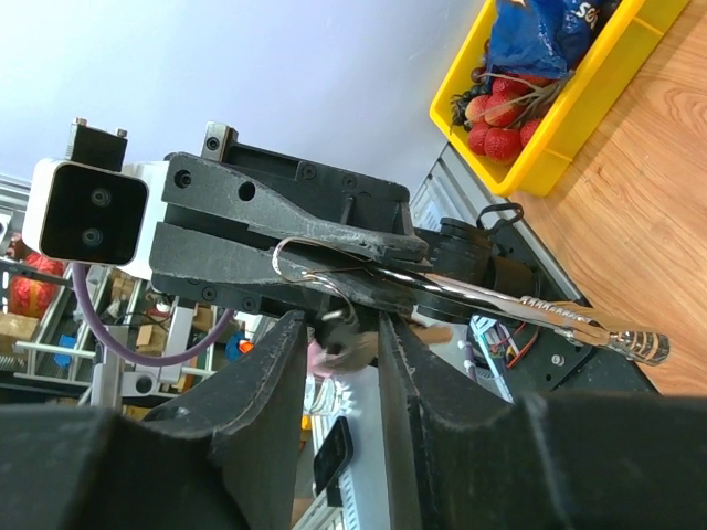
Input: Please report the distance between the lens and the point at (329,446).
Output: The camera is 31.0 in from the point at (329,446).
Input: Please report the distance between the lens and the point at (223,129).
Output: The camera is 8.1 in from the point at (223,129).
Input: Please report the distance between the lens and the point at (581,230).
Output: The camera is 17.8 in from the point at (581,230).
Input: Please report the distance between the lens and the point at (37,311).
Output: The camera is 158.2 in from the point at (37,311).
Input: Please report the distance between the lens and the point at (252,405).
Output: The camera is 3.0 in from the point at (252,405).
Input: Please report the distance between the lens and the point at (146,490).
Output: The camera is 1.5 in from the point at (146,490).
